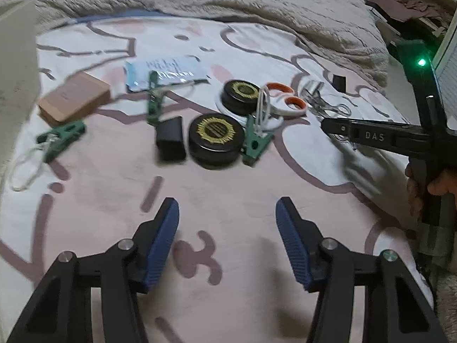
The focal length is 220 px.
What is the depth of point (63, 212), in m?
0.12
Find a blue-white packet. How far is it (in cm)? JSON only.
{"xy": [166, 72], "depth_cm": 24.1}
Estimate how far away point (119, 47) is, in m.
0.28
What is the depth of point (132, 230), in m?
0.12
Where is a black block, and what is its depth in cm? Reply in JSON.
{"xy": [171, 140], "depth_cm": 15.8}
